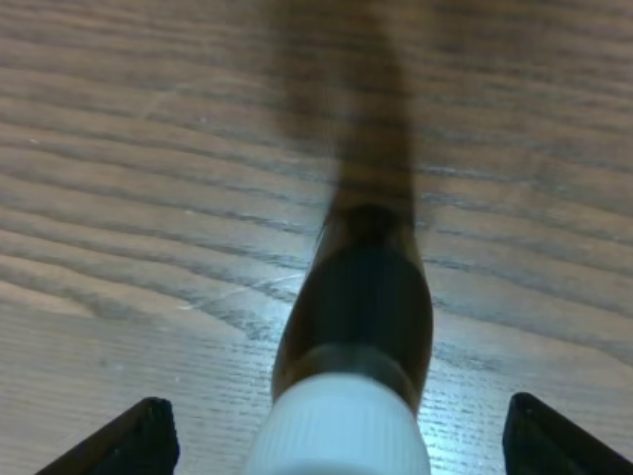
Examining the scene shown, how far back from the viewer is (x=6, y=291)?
7.77 inches

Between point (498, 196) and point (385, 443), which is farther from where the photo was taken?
point (498, 196)

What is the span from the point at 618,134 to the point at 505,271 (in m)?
0.056

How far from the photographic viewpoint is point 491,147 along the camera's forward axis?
16.0cm

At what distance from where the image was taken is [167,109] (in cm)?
16.9

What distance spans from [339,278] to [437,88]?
0.076 meters

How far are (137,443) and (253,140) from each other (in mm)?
111

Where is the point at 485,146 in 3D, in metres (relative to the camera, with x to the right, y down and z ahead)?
(0.054, -0.029, 0.160)

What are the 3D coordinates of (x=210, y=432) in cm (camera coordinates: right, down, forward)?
(-4.3, 8.1, 20.4)

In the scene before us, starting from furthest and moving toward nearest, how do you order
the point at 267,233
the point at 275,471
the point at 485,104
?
the point at 267,233 > the point at 485,104 > the point at 275,471

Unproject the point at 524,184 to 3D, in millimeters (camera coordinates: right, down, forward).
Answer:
(68, -17, 161)

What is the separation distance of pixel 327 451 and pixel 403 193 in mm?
112

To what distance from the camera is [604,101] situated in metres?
0.152

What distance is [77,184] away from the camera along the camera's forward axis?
18.1cm

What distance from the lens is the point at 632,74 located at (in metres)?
0.148

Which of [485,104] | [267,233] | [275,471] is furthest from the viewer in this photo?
[267,233]

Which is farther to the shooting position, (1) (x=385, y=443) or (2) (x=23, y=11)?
(2) (x=23, y=11)

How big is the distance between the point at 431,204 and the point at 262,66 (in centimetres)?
7.1

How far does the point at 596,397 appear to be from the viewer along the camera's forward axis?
7.06 inches

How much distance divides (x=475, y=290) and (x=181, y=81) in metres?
0.123

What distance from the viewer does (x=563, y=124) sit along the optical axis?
0.155m

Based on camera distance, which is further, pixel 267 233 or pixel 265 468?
pixel 267 233

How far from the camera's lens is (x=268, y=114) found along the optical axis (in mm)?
165
